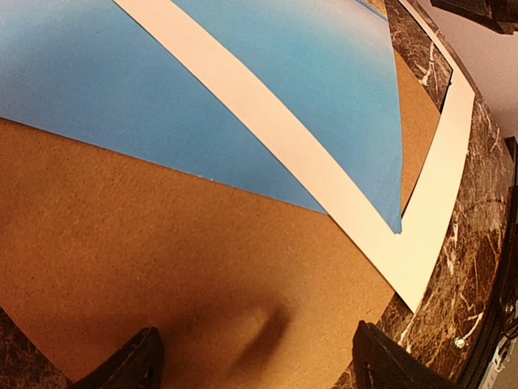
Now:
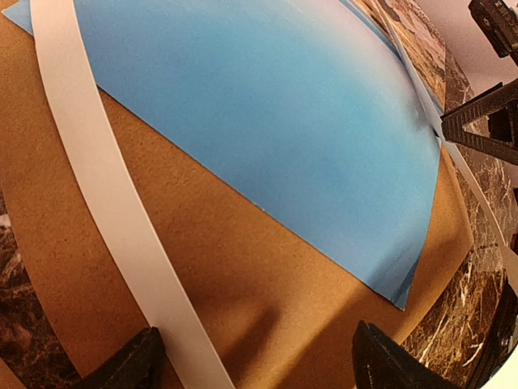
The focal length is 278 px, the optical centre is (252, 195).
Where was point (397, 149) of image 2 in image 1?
[337, 99]
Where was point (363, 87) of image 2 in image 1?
[286, 36]
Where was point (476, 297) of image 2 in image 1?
[468, 263]
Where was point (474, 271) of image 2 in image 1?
[463, 232]
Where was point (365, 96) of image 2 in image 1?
[288, 45]
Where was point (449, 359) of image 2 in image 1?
[440, 337]
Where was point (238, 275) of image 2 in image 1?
[125, 263]
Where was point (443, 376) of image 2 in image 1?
[434, 357]
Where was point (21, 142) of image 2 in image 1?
out of view
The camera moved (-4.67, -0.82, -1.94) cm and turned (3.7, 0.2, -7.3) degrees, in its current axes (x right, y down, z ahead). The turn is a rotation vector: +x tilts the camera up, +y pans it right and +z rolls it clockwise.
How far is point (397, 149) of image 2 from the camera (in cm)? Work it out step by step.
Match in image 1: (337, 99)
Lens distortion: too large to triangulate
Depth: about 17.7 cm
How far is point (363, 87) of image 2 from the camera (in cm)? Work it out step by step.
Match in image 1: (286, 36)
Lens distortion: too large to triangulate
Depth: about 17.4 cm
